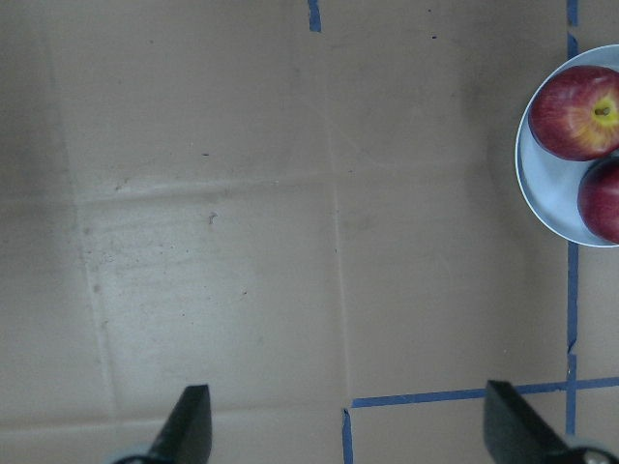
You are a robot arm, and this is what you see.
distance camera to pixel [455, 436] = 481 mm
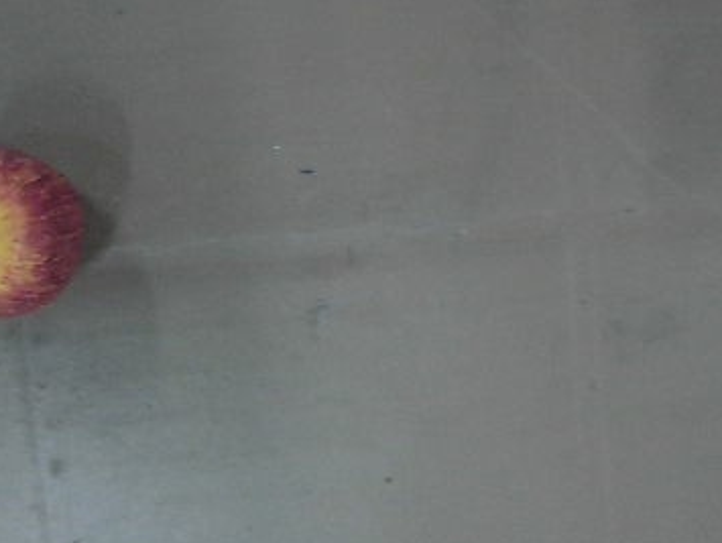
distance camera to pixel [367, 413] = 423 mm
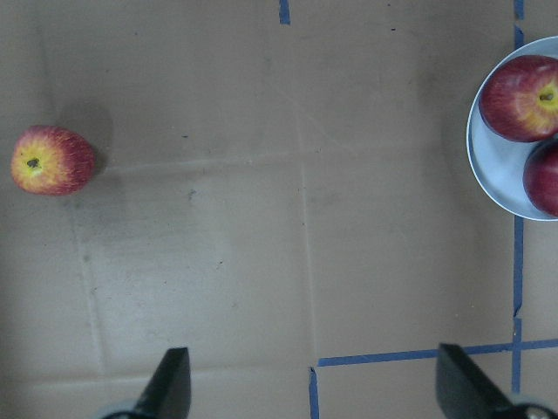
distance camera to pixel [495, 62] = 416 mm
